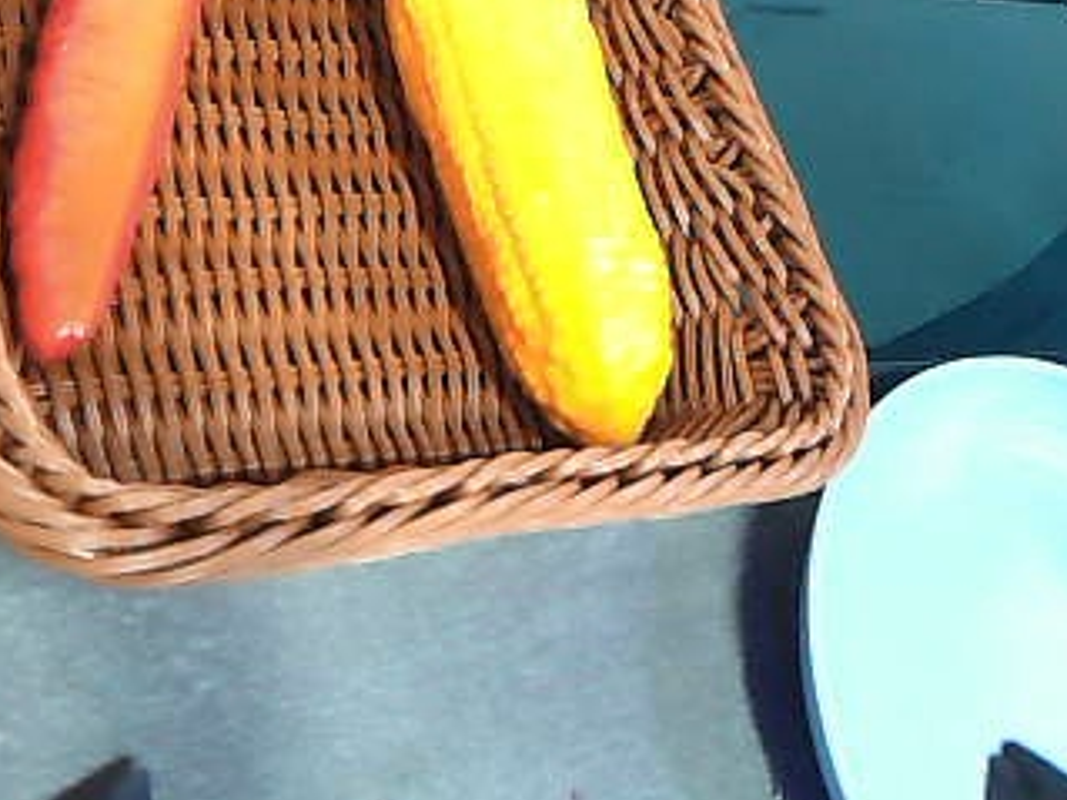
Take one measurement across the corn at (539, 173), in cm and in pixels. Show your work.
Physical size ~ 4.3 cm
Edges: (448, 204), (629, 144)
Size in pixels = sqrt((629 - 448)**2 + (204 - 144)**2) = 191 px
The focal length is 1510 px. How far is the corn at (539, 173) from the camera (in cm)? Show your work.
Distance from the camera = focal length * physical size / size in pixels = 1510 * 4.3 / 191 = 34.0 cm
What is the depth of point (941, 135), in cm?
49.9
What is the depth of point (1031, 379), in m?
0.433
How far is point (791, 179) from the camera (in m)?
0.359
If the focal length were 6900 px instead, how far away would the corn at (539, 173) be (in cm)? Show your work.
Distance from the camera = focal length * physical size / size in pixels = 6900 * 4.3 / 191 = 155.3 cm
